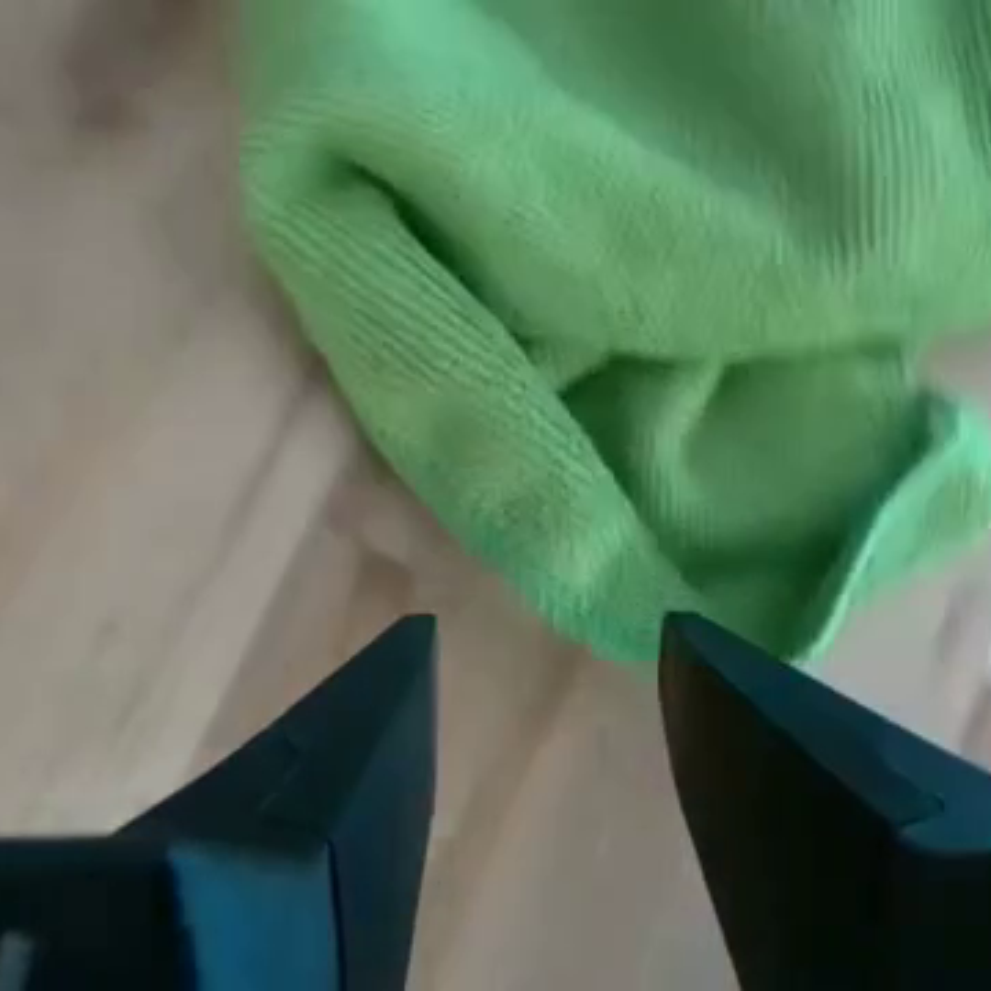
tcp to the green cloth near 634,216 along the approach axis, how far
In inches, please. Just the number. 2.2
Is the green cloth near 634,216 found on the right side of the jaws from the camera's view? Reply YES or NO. YES
